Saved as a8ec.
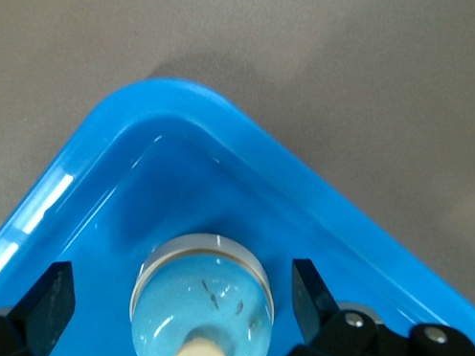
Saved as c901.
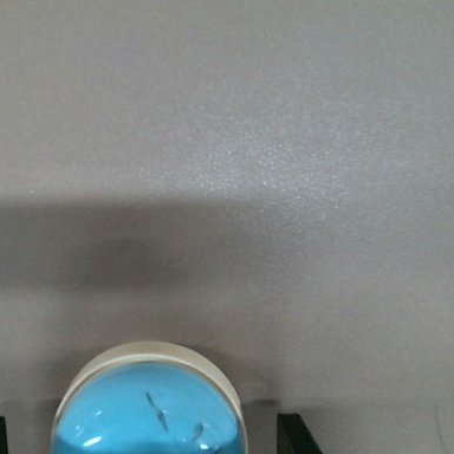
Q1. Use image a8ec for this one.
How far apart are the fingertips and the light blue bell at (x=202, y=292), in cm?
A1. About 2.6 centimetres.

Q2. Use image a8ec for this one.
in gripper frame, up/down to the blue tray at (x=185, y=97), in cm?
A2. Up: 7.5 centimetres.

